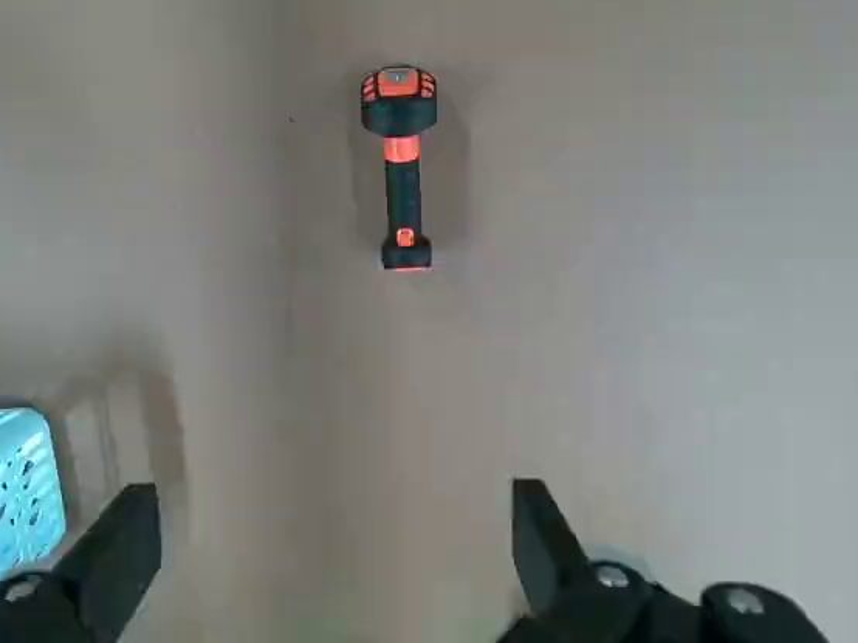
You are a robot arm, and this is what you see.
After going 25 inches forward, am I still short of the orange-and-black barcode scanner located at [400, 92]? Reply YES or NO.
NO
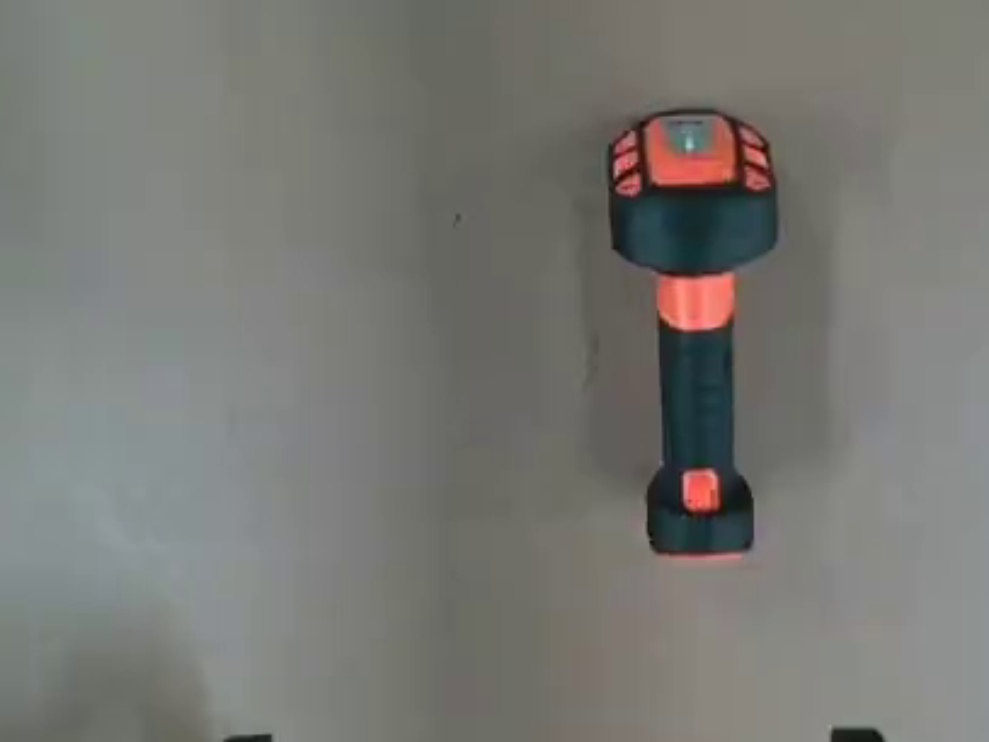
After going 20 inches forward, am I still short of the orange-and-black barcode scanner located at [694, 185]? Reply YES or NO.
NO
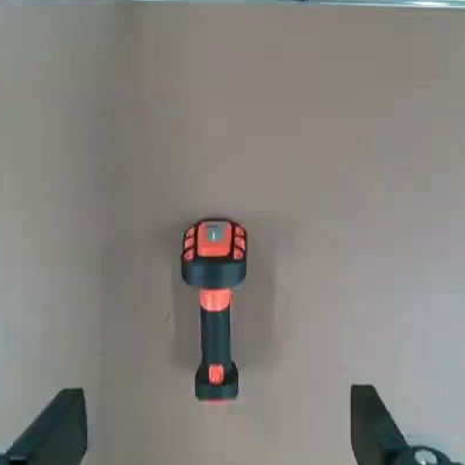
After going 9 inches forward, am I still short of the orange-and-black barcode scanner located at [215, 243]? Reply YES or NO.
YES
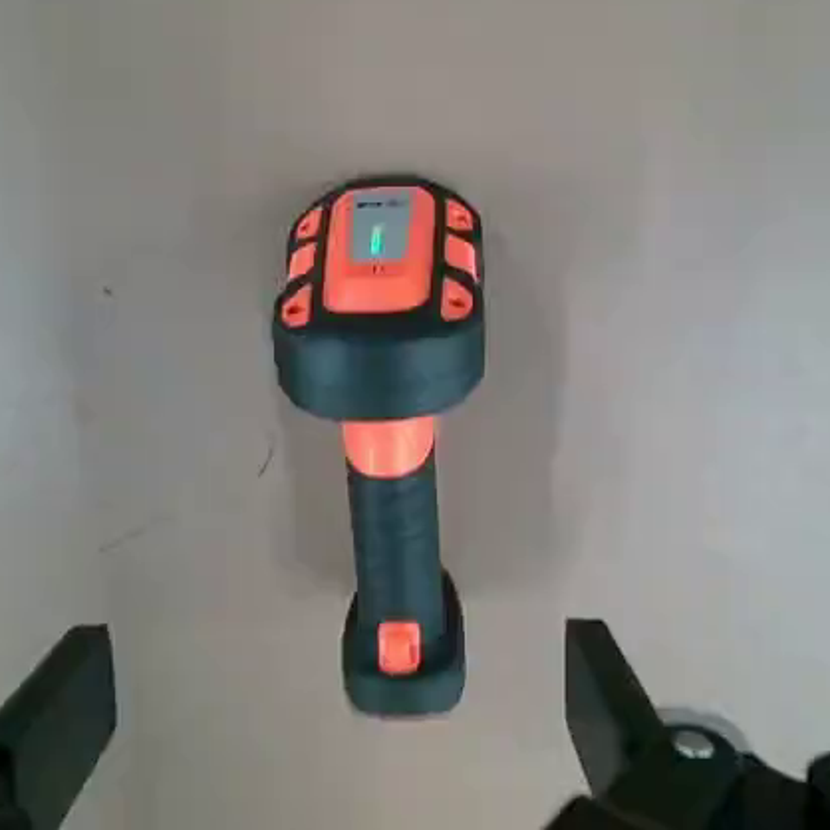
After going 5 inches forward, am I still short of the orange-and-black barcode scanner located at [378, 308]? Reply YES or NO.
NO
